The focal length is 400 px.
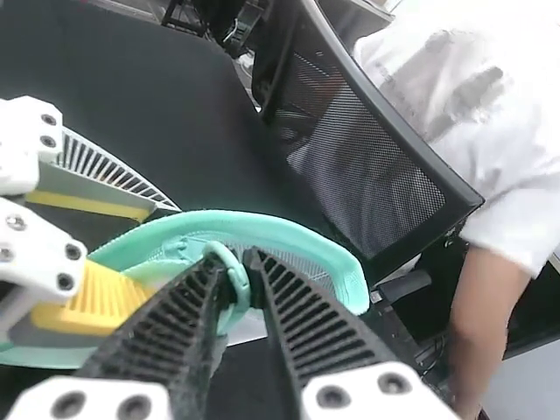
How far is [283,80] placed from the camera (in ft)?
2.552

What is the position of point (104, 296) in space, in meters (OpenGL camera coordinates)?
(-0.056, -0.030, -0.132)

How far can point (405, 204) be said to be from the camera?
614mm

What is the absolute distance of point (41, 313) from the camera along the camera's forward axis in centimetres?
11.5

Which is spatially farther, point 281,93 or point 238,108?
point 281,93

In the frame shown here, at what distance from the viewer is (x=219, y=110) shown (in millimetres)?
616

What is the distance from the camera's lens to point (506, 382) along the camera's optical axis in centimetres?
148.7

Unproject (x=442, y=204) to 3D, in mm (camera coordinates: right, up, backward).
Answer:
(226, 0, -540)

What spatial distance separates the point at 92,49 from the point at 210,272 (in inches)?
20.47

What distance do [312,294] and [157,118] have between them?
467 millimetres

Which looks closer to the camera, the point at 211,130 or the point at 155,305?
the point at 155,305

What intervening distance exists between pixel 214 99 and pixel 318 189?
0.274 metres

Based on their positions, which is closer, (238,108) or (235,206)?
(235,206)

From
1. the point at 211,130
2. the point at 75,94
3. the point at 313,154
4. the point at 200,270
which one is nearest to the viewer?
the point at 200,270

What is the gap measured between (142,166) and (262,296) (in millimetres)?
375

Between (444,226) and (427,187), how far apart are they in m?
0.058

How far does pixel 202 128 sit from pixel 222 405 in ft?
1.193

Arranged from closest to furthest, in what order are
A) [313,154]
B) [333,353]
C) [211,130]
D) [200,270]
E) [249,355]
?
[333,353]
[200,270]
[249,355]
[211,130]
[313,154]

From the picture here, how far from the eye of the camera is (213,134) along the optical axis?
22.42 inches

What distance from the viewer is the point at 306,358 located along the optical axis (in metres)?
0.088

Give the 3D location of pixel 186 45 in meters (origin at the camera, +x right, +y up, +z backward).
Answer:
(-0.151, 0.273, -0.684)

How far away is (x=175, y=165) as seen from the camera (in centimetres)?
48.5

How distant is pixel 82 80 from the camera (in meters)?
0.486
